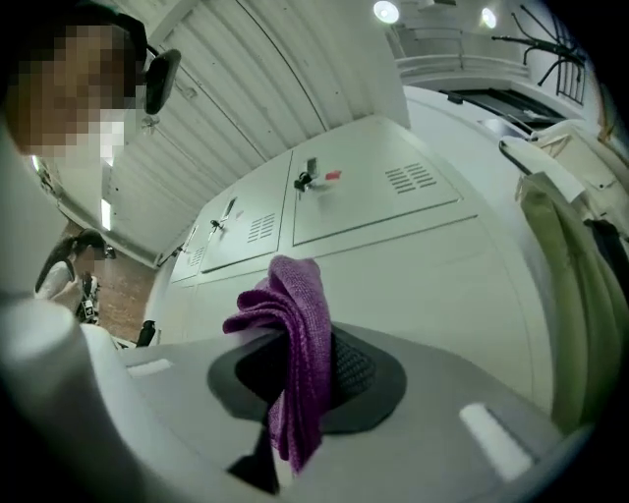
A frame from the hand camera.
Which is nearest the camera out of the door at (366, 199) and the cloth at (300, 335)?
The cloth

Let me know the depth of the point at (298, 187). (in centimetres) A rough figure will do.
~26 cm

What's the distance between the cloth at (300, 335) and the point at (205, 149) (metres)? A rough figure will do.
~2.05 m

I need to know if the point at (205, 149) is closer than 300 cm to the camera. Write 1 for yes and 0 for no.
1

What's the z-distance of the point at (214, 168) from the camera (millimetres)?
~1504 mm

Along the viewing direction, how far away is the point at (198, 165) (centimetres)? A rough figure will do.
~142 cm

